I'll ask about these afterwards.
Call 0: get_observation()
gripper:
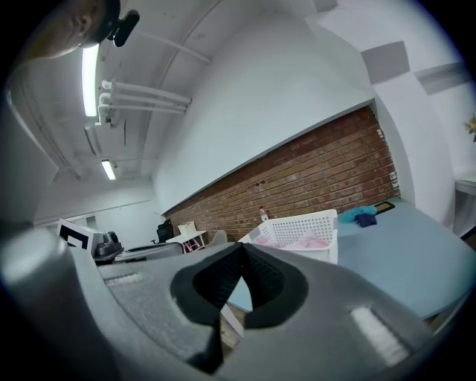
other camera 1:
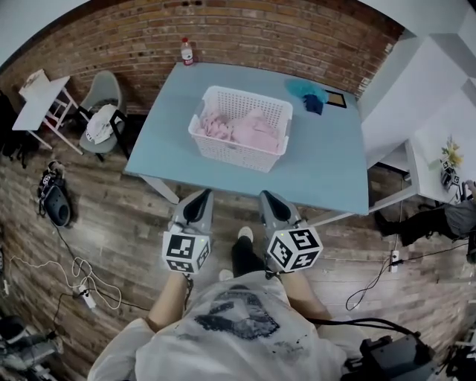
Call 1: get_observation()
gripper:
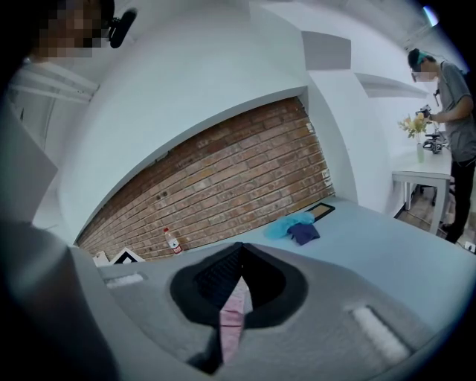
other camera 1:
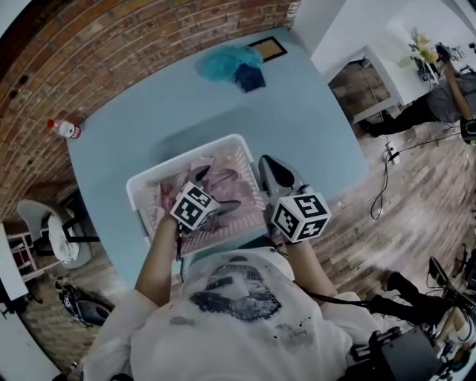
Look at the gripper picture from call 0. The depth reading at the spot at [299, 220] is 471mm.
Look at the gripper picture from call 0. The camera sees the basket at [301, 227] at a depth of 469mm.
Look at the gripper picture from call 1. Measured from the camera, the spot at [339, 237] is 313mm away.
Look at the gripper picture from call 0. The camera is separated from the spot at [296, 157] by 841mm.
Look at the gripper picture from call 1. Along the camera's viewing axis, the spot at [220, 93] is 462mm out.
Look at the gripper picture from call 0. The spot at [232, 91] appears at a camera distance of 959mm.
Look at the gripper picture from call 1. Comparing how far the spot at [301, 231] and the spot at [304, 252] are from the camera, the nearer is the spot at [304, 252].
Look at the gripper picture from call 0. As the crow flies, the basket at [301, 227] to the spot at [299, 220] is 34mm.
